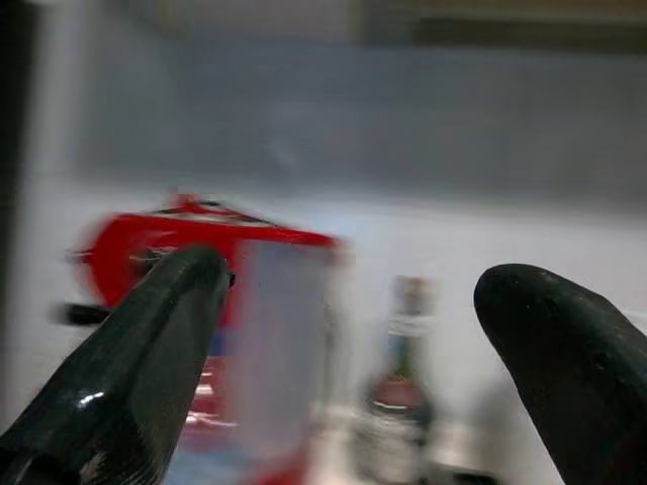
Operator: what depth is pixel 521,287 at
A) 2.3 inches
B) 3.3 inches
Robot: B
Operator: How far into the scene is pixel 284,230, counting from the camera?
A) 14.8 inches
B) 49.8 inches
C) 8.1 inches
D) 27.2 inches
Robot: A
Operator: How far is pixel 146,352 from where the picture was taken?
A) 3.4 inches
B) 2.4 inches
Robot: B
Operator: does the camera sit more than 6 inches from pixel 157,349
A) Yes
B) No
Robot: B
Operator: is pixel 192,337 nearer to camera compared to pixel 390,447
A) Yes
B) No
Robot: A
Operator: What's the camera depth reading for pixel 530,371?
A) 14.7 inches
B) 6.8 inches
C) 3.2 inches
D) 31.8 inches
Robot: C
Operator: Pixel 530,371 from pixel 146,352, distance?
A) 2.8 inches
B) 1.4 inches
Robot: A
